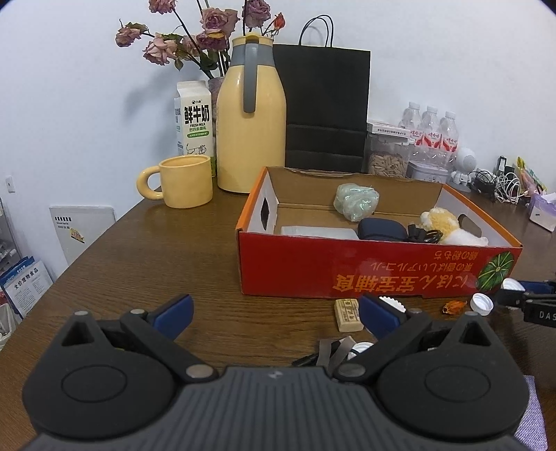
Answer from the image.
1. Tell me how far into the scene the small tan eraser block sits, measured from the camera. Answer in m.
~0.213m
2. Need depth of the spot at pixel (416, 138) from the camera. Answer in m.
~0.605m
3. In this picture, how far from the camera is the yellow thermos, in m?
~0.426m
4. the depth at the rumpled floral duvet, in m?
not in this picture
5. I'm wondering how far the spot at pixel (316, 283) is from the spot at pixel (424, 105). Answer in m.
~0.683m
